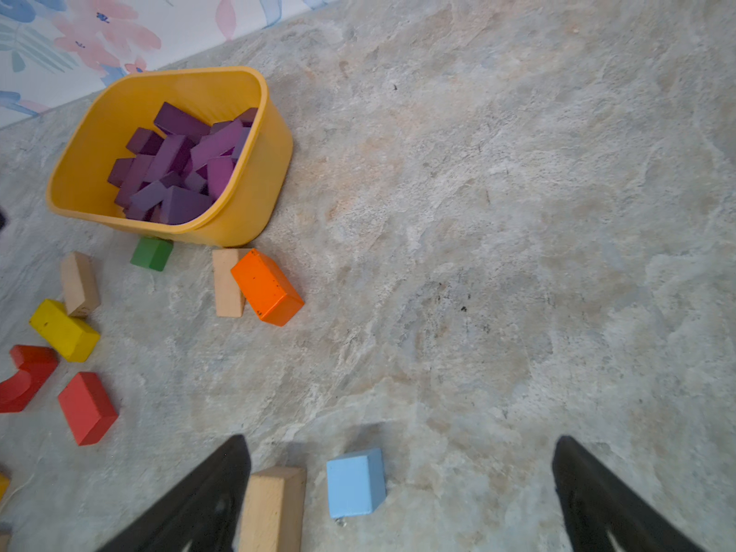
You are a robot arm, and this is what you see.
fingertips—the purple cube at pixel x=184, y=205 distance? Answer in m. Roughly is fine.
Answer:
The gap between the jaw tips and the purple cube at pixel x=184, y=205 is about 0.34 meters.
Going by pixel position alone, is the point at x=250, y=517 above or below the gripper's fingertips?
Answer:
The point at x=250, y=517 appears below the gripper's fingertips in the shot.
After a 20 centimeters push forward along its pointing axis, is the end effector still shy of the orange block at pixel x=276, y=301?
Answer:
no
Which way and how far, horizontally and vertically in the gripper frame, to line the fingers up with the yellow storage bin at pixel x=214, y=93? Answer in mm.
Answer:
The sideways and vertical offset from the gripper's axis to the yellow storage bin at pixel x=214, y=93 is 216 millimeters to the left and 103 millimeters up.
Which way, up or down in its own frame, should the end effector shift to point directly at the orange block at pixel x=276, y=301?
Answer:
To aim directly at the orange block at pixel x=276, y=301, the end effector must shift, in its own frame, down.
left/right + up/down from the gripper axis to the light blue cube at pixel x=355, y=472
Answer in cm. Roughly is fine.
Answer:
The alignment correction needed for the light blue cube at pixel x=355, y=472 in the tool frame is 4 centimeters to the left and 13 centimeters down.
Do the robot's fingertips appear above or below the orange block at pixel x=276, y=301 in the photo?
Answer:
The robot's fingertips appear below the orange block at pixel x=276, y=301 in the photo.
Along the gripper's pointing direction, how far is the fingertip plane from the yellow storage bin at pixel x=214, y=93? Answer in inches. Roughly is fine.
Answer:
The fingertips would come level with the yellow storage bin at pixel x=214, y=93 after a forward move of 13 inches.
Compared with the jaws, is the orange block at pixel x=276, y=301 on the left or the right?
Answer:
To reach the orange block at pixel x=276, y=301, the hand has to go left.
